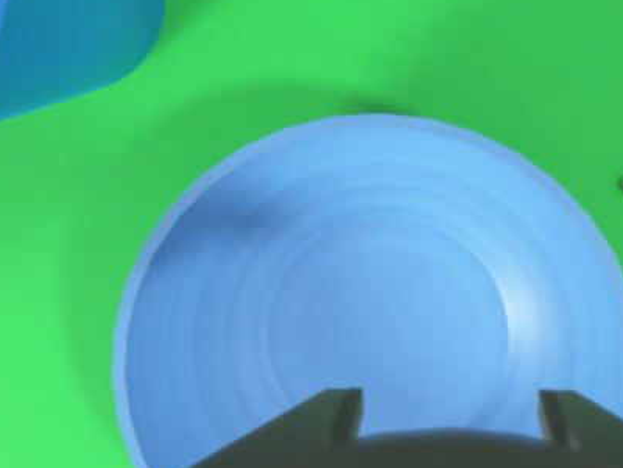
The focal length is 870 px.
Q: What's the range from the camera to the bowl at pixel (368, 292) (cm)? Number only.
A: 24.4
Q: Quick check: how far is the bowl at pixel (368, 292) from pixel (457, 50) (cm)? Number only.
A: 7.1
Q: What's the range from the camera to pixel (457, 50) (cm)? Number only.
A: 23.3
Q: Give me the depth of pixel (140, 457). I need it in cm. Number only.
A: 22.2
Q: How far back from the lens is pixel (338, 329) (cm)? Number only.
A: 24.7
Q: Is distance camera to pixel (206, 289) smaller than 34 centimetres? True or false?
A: true
